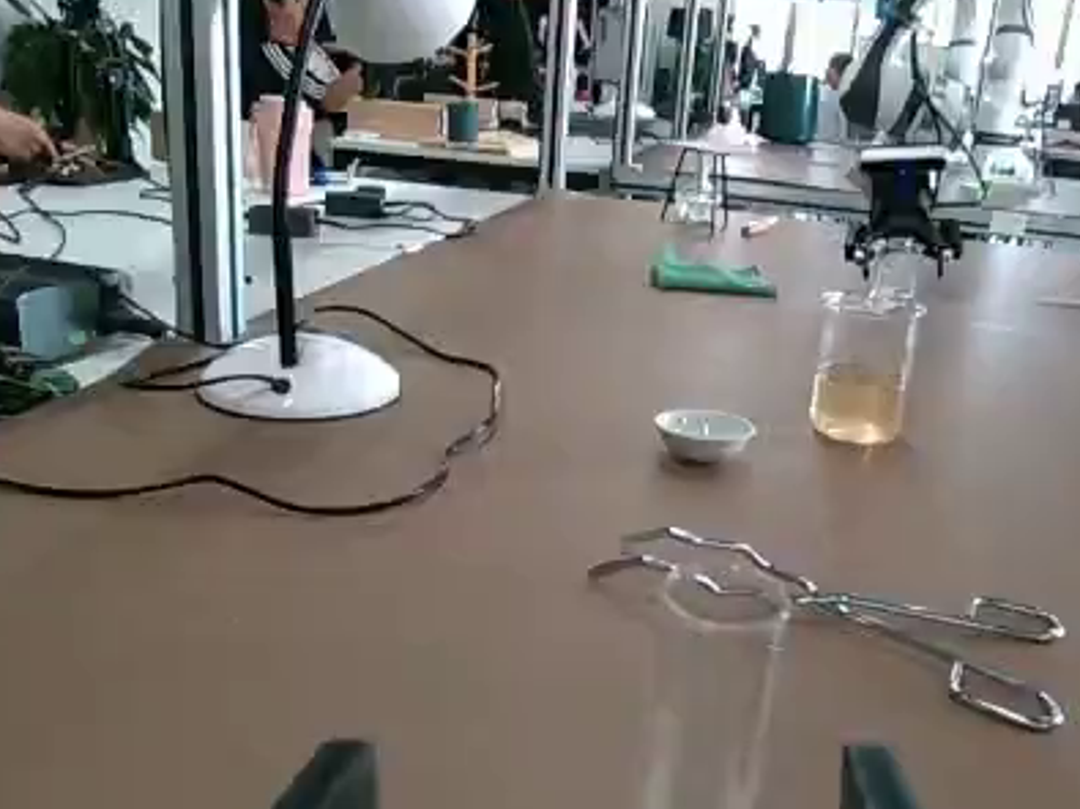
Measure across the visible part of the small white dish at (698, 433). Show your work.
Real size: about 6.1 cm
Edge pixels: (660, 437), (753, 437)
Size in the image = 753 - 660 = 93 px
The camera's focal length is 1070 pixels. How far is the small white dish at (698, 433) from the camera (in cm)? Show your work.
Distance = focal length * real size / size in the image = 1070 * 6.1 / 93 = 70.2 cm
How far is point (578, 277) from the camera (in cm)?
126.3
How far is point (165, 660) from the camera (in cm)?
43.0
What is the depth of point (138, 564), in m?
0.504
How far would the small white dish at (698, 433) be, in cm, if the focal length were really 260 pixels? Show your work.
Distance = focal length * real size / size in the image = 260 * 6.1 / 93 = 17.1 cm
